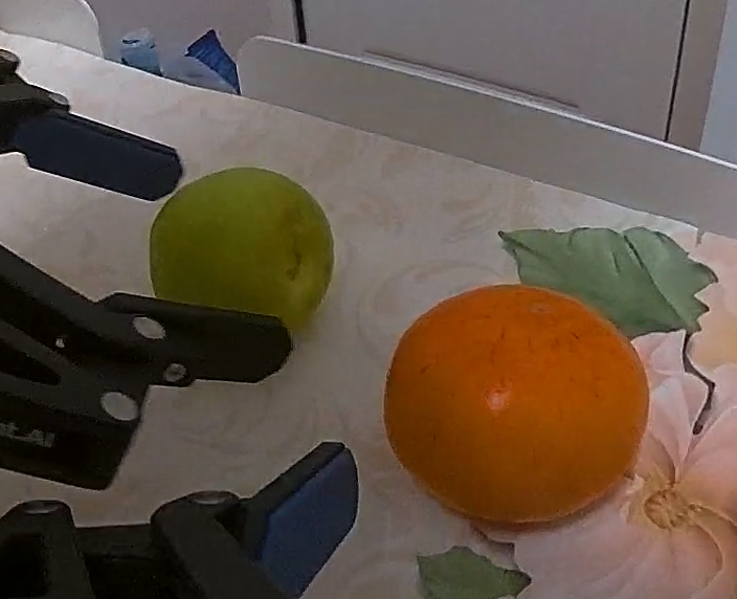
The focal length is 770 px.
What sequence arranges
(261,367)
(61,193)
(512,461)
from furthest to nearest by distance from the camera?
(61,193) → (261,367) → (512,461)

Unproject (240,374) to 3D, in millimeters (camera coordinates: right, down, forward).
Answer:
(-33, 19, 195)

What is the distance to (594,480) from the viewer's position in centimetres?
16.1

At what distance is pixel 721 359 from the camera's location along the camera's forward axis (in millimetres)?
212

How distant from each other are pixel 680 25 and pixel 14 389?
1.163 metres

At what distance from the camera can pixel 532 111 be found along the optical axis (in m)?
0.250

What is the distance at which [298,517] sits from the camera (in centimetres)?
11.1

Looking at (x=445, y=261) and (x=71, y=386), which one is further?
(x=445, y=261)

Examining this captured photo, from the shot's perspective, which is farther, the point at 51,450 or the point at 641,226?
the point at 641,226

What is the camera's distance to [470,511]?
0.567 ft

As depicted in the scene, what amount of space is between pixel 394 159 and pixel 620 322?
0.357ft

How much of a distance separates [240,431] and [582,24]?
112.9 centimetres

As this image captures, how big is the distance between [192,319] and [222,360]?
0.59 inches

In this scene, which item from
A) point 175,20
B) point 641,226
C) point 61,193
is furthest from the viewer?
point 175,20

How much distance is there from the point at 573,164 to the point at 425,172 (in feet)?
0.186

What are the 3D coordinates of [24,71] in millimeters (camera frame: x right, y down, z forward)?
(-198, -121, 394)

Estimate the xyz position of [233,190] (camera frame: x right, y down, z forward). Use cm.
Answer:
(-3.8, -3.0, 21.4)

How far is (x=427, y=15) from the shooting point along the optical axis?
134.2 centimetres

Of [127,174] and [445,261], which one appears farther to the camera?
[445,261]

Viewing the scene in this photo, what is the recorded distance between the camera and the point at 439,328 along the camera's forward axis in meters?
0.179

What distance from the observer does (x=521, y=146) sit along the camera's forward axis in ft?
0.860

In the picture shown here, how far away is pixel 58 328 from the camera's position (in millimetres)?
146

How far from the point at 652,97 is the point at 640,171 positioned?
105.0 cm
